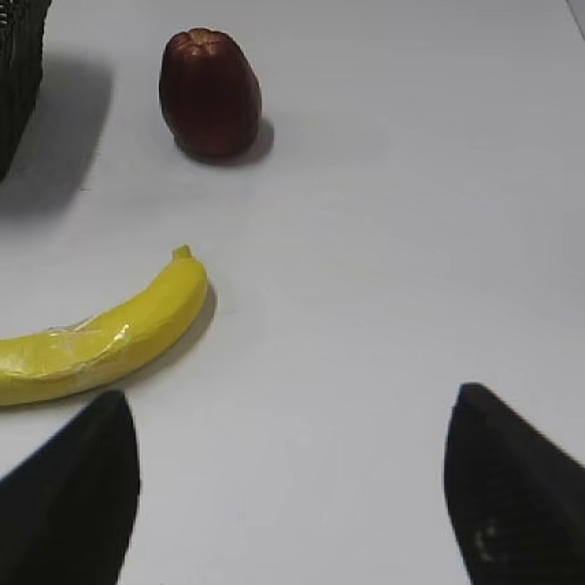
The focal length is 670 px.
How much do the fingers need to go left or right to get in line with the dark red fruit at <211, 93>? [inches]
left by 2.0 inches
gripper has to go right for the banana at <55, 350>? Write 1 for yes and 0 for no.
0
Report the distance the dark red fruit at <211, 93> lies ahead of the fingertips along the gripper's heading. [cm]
37.7 centimetres
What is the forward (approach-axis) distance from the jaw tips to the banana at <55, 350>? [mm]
222 millimetres
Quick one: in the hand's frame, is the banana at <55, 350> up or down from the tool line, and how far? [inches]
down by 3.9 inches
